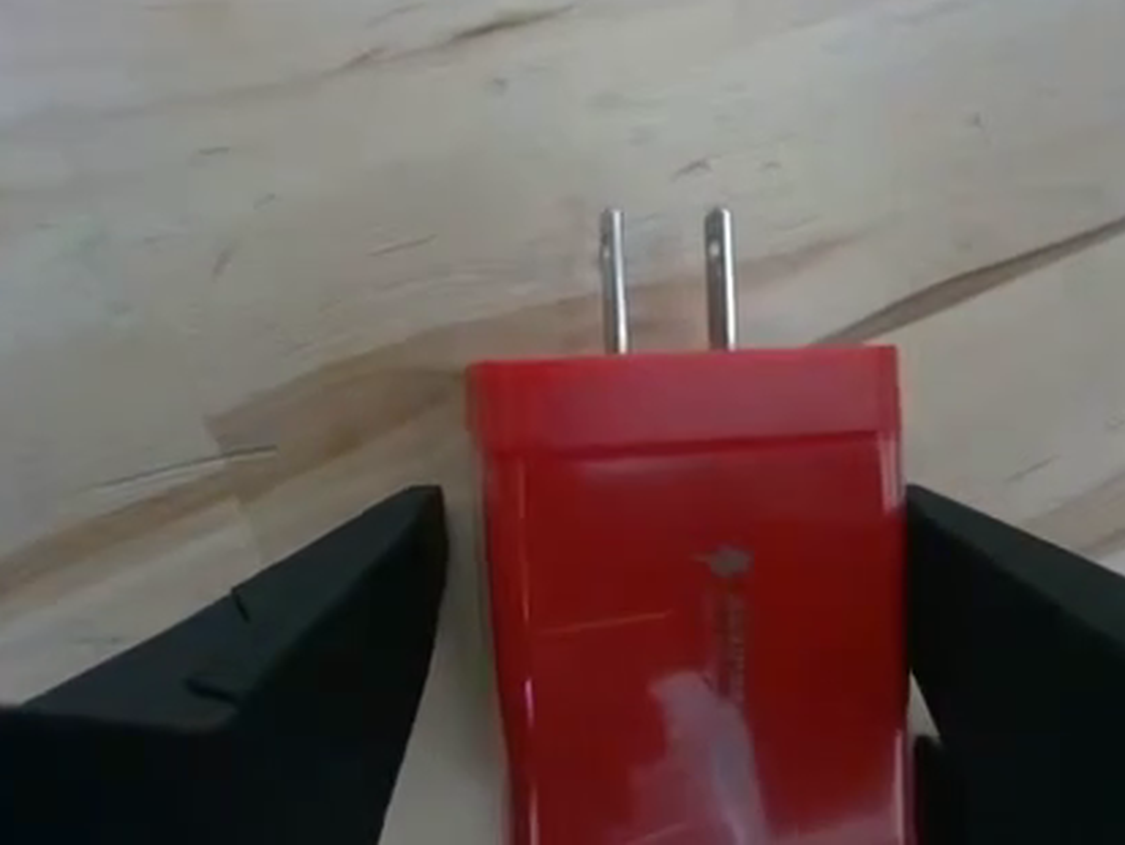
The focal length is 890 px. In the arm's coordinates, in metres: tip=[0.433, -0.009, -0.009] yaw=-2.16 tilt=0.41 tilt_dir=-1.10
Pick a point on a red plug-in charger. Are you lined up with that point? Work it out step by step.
Red plug-in charger: pixel (693, 467)
Where the gripper would land: (669, 517)
Offset right in the image ~ -0.004 m
Offset up in the image ~ 0.008 m
Image right, in the arm's axes = (cos(yaw), sin(yaw)) = (cos(-2.16), sin(-2.16)) = (-0.556, -0.831)
Image up, in the arm's axes = (-sin(yaw), cos(yaw)) = (0.831, -0.556)
Move = offset right * image right + offset up * image up = -0.004 * (-0.556, -0.831) + 0.008 * (0.831, -0.556) = (0.009, -0.001) m
Target = tip + move = (0.433, -0.009) + (0.009, -0.001) = (0.442, -0.010) m
Distance to move = sqrt(0.009**2 + (-0.001)**2) = 0.009 m
Lined up (within 0.02 m)? 0.009 < 0.02, so yes
